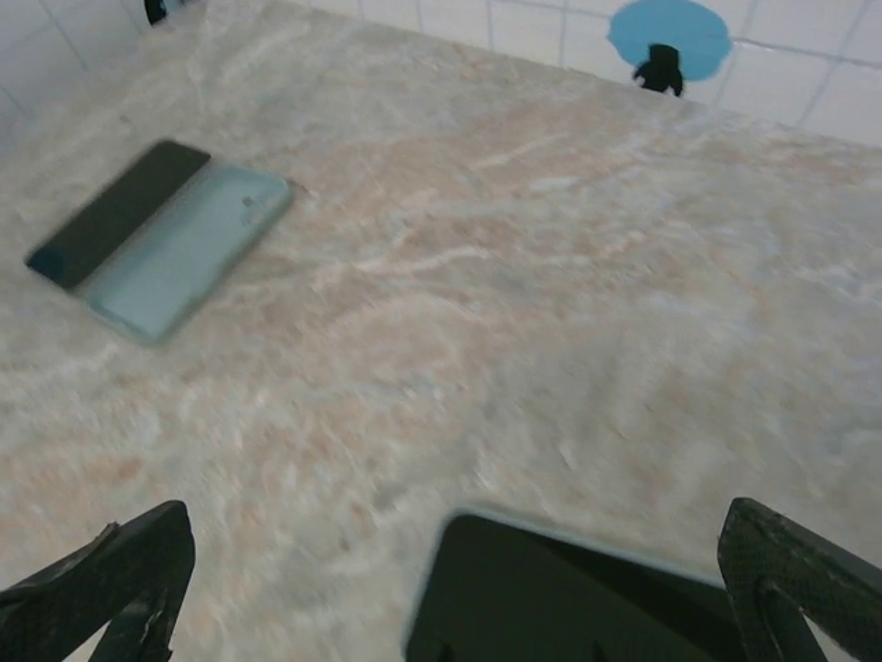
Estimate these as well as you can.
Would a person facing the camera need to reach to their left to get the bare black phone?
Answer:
no
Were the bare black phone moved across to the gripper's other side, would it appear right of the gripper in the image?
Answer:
yes
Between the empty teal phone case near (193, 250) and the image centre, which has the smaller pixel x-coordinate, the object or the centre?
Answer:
the object
